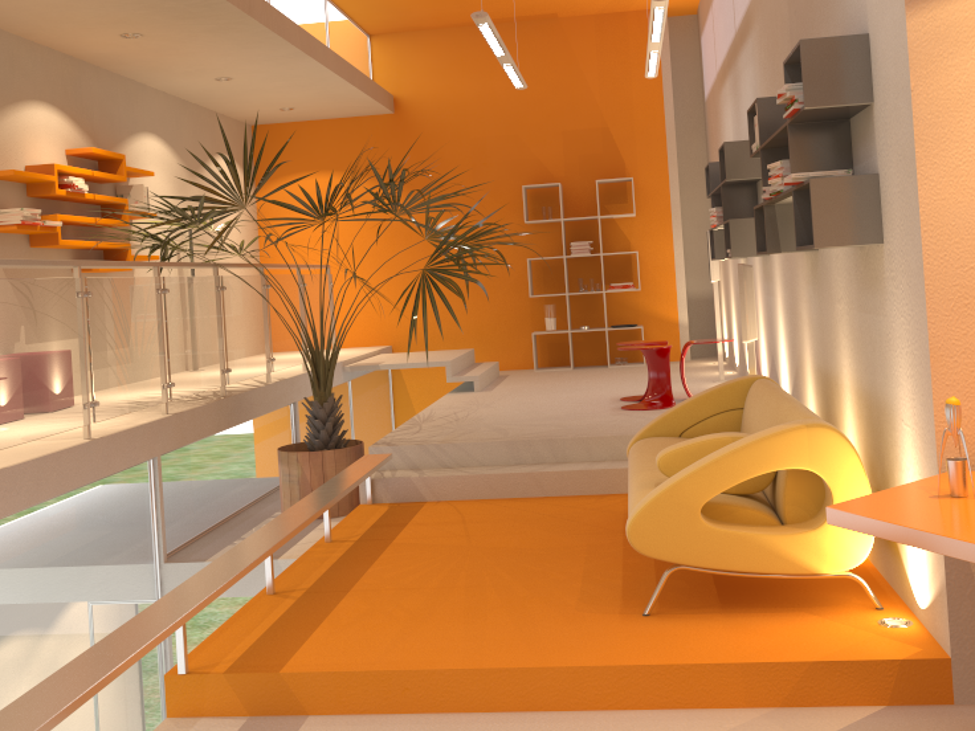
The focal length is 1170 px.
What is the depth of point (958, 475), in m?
3.344
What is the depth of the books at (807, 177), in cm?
464.3
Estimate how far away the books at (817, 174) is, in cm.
465.5
